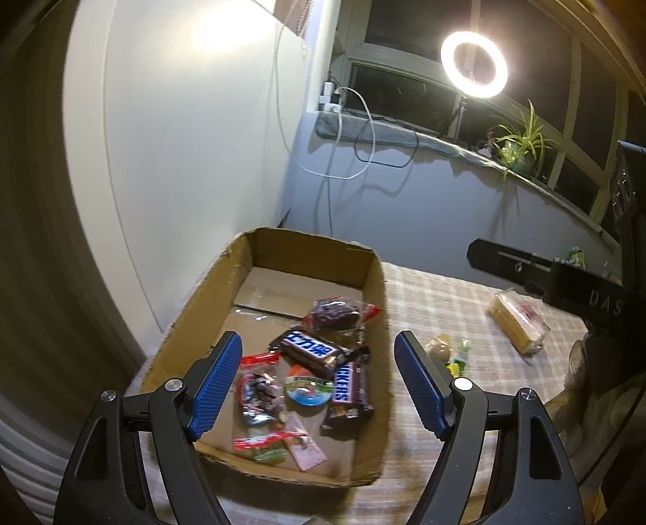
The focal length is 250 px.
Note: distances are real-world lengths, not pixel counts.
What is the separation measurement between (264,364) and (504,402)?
0.193 metres

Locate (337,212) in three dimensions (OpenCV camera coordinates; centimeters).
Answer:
(6.3, -18.0, 79.3)

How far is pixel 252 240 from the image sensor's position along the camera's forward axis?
311mm

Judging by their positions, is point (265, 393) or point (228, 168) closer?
point (265, 393)

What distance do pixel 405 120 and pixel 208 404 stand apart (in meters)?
1.559

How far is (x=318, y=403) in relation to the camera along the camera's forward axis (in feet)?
0.593

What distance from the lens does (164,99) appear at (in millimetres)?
154

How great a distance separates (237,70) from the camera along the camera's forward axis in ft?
0.804

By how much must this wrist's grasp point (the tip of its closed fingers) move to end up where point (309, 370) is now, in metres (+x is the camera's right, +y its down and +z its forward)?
(-0.008, 0.058, 0.080)

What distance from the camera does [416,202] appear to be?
71.8cm

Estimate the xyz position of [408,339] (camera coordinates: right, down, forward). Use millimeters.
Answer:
(40, 32, 102)

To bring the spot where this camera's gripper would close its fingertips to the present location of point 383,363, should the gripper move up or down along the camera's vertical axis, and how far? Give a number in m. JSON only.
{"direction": "down", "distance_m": 0.043}

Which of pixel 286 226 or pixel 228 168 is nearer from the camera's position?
pixel 228 168

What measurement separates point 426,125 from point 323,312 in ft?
4.756

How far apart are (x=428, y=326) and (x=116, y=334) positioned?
36.6 cm

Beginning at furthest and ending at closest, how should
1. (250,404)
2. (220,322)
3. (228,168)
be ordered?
(228,168) → (220,322) → (250,404)

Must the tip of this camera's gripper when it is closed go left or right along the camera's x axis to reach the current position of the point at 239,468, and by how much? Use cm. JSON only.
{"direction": "left", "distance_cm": 4.6}

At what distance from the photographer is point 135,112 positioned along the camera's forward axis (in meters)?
0.128

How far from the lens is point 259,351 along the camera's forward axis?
236mm

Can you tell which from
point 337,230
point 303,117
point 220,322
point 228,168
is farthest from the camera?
point 337,230

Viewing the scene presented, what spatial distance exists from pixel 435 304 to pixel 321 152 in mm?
554

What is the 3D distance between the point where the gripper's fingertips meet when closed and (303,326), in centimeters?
12.2

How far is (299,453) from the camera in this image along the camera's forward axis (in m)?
0.155

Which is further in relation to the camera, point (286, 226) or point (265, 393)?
point (286, 226)

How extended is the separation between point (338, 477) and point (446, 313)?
0.263 m

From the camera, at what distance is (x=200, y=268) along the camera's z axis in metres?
0.322

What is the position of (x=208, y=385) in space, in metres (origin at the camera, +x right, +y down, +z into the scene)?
(-0.039, 0.041, 0.074)
